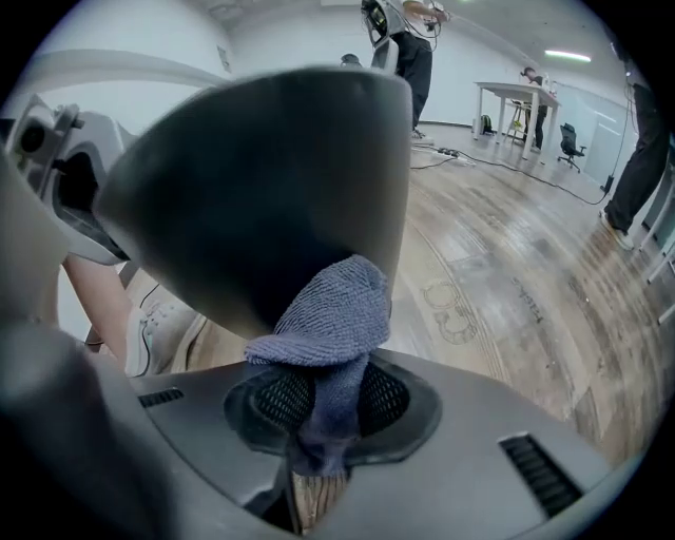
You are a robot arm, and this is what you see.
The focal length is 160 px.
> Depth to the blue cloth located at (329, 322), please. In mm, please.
74 millimetres
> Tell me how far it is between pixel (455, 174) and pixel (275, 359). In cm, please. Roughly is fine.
86 centimetres
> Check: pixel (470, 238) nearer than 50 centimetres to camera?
yes
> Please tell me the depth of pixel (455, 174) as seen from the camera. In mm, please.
541 millimetres
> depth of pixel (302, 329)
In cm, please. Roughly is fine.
8 centimetres
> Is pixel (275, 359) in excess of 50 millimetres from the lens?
yes
